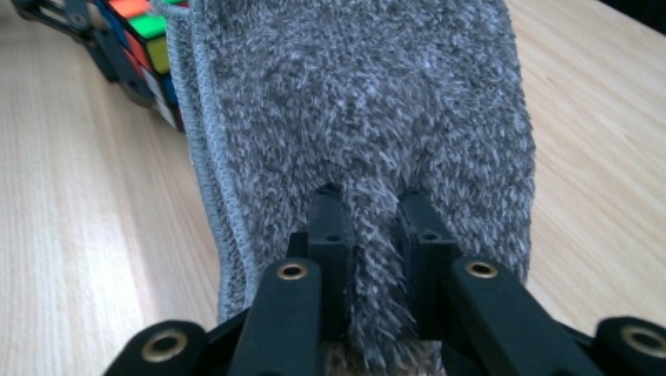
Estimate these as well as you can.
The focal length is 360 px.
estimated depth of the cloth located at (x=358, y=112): 113 millimeters.
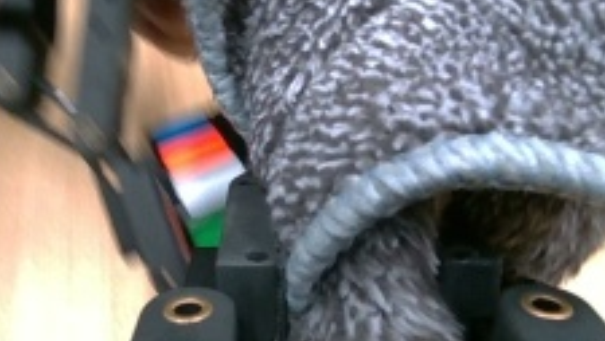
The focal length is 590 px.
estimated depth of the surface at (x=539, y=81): 67 millimeters.
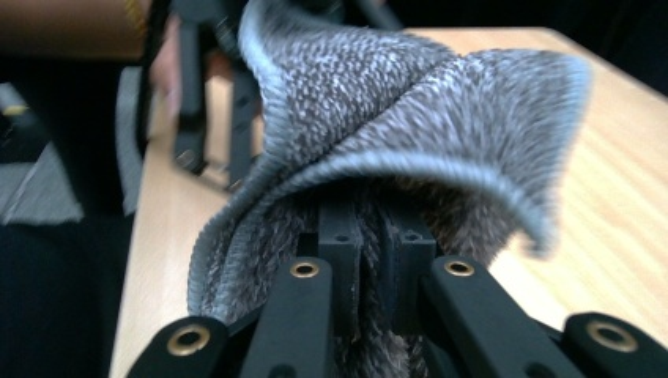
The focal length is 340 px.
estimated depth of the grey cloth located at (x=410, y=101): 85 millimeters.
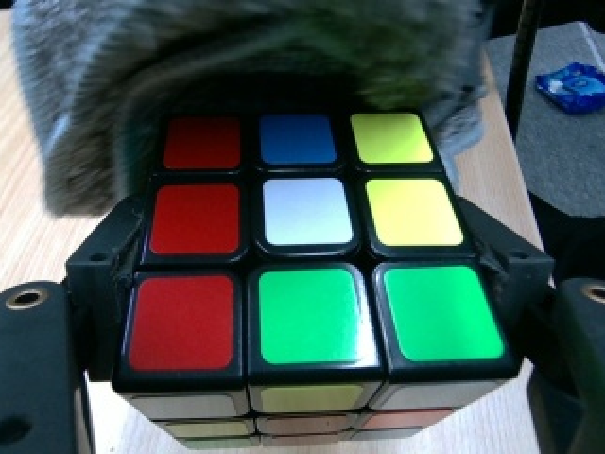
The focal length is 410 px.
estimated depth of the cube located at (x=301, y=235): 80 millimeters.
